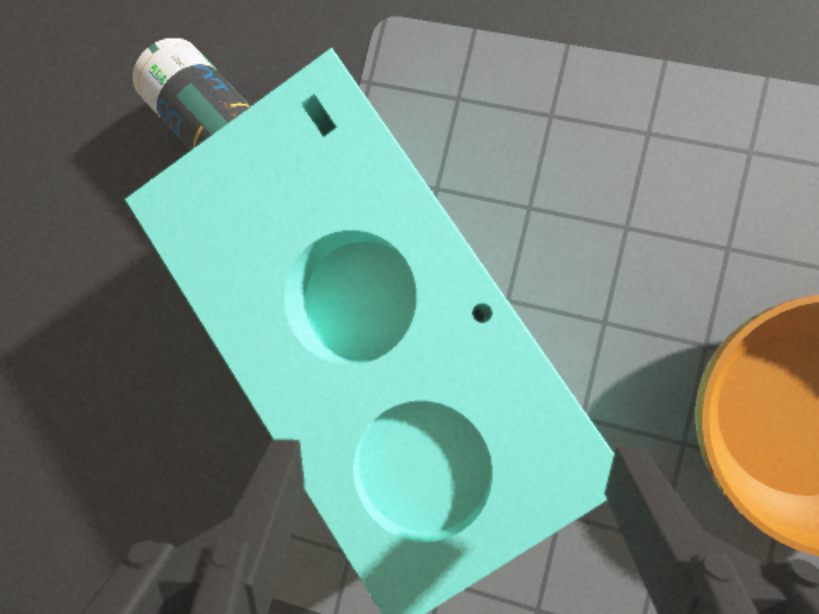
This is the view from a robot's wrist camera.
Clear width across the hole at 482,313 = 0.006 m
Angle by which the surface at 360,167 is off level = 0°
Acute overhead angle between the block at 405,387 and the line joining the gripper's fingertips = 55°
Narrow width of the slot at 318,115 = 0.006 m
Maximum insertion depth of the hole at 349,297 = 0.022 m
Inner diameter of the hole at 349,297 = 0.044 m
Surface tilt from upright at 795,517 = 44°
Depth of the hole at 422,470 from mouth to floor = 0.007 m
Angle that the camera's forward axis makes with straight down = 7°
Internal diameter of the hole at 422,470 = 0.044 m
